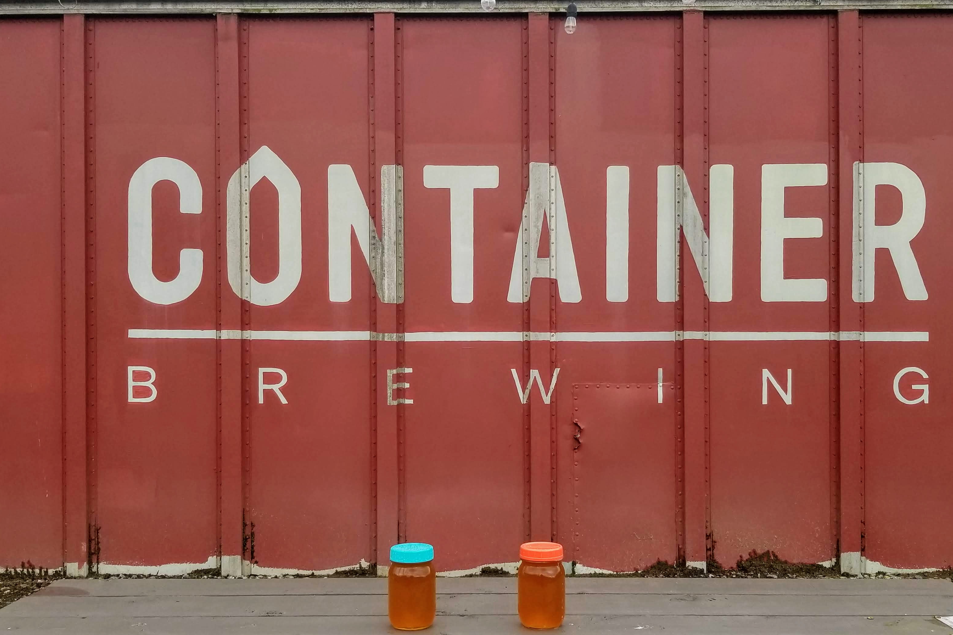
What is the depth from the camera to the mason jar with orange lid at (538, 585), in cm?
167.0
